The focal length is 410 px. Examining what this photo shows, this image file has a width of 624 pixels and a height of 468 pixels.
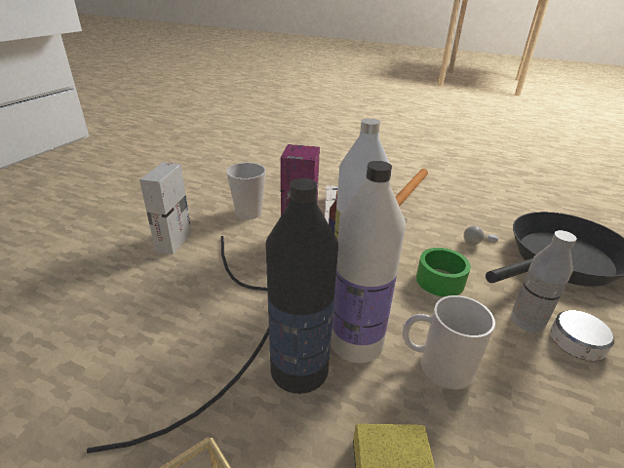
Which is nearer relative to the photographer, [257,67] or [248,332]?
[248,332]

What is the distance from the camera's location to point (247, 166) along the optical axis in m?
0.977

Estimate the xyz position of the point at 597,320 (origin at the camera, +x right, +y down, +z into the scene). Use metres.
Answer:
(0.474, 0.143, 0.676)

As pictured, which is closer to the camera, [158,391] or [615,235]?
[158,391]

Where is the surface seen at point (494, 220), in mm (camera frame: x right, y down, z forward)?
(452, -33, 1006)

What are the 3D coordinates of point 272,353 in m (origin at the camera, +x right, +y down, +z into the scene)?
(-0.055, 0.167, 0.568)

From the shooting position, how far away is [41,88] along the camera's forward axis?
1198mm

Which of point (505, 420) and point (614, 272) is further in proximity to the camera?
point (614, 272)

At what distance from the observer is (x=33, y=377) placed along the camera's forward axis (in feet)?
1.940

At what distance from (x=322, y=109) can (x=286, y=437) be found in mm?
1455

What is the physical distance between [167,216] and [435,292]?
21.23 inches

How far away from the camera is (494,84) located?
2.239 metres

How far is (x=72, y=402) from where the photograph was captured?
0.561 meters

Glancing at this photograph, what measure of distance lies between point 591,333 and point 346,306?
0.407 m

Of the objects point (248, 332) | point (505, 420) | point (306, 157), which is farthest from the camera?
point (306, 157)

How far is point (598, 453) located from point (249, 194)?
29.61 inches

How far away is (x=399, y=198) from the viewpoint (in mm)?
1037

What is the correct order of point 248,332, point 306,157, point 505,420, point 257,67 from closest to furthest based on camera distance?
1. point 505,420
2. point 248,332
3. point 306,157
4. point 257,67

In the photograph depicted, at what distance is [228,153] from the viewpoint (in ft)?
4.298

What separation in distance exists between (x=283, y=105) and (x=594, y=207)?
1218 millimetres

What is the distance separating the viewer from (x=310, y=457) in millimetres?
507

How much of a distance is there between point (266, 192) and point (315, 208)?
0.655 metres

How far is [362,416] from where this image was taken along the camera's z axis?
0.556m
